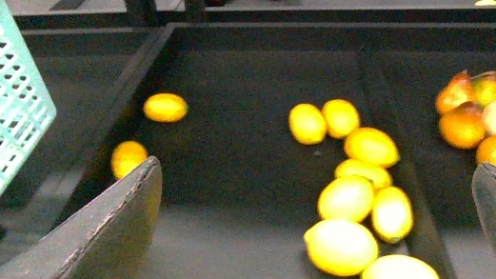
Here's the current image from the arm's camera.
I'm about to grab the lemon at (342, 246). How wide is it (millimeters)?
Approximately 80 millimeters.

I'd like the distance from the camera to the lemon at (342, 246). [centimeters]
Approximately 46.2 centimeters.

